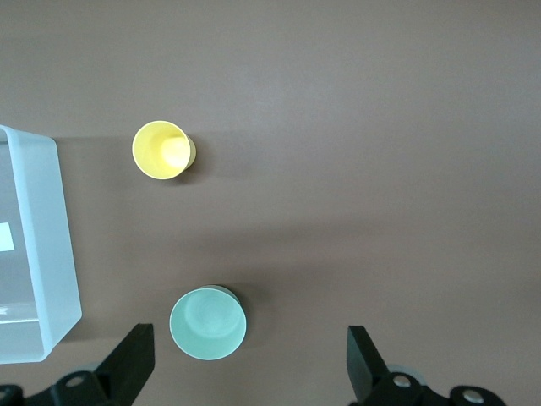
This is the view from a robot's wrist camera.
depth to the pale mint-green bowl: 0.561 m.
the cup at (162, 150) - width: 0.092 m.
grip width for the pale mint-green bowl: 0.119 m.
the cup at (162, 150) camera range: 0.505 m.
